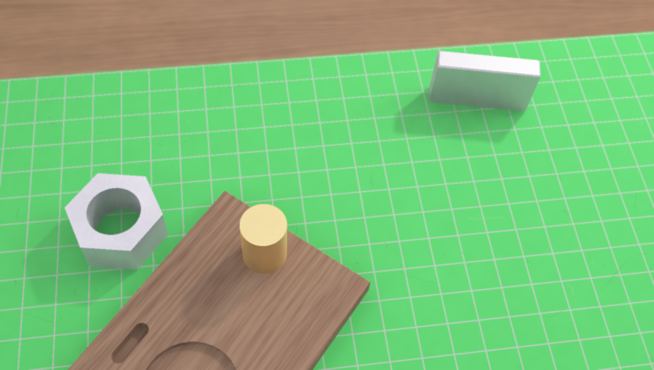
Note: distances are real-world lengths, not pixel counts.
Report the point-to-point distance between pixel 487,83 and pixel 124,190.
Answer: ~188 mm.
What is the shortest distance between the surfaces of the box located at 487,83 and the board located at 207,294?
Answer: ~110 mm.
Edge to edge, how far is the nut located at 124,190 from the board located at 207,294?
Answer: ~10 mm.
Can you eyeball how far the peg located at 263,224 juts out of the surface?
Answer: ~28 mm.
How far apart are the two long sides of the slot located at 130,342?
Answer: ~6 mm.
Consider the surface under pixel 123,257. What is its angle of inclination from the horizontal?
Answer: ~90 deg.
